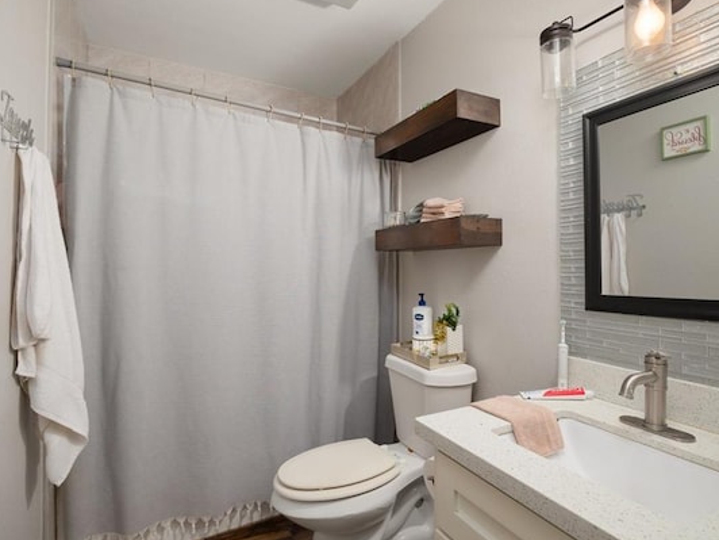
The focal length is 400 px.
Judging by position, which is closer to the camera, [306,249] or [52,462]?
[52,462]

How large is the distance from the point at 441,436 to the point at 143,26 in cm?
231

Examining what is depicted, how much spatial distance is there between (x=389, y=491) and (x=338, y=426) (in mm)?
670

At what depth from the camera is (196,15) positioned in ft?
6.28

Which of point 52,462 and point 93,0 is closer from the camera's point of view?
point 52,462

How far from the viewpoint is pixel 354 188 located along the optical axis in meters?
2.03

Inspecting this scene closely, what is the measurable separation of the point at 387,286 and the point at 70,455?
141 centimetres

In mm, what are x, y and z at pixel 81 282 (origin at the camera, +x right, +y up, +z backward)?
(-1032, -45, -1551)

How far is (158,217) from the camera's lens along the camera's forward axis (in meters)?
1.67

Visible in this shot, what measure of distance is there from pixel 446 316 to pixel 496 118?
78 centimetres

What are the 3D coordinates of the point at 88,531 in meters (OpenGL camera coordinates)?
(-1.01, -0.98, -1.56)

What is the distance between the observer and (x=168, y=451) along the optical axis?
1.67m

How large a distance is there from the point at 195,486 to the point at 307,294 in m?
0.93

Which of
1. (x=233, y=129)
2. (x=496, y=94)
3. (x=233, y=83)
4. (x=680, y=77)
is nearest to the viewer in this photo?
(x=680, y=77)

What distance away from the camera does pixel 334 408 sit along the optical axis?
1.96 m

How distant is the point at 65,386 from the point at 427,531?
1272 millimetres

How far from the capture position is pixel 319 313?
1.95m

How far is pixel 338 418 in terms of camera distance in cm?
198

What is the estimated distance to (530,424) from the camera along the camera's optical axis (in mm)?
923

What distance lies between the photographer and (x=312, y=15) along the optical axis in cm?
187

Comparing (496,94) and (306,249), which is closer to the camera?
(496,94)

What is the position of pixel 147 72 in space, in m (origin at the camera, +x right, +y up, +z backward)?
(-1.19, 1.12, -2.33)

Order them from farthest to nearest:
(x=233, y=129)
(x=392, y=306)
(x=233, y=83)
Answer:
(x=233, y=83)
(x=392, y=306)
(x=233, y=129)
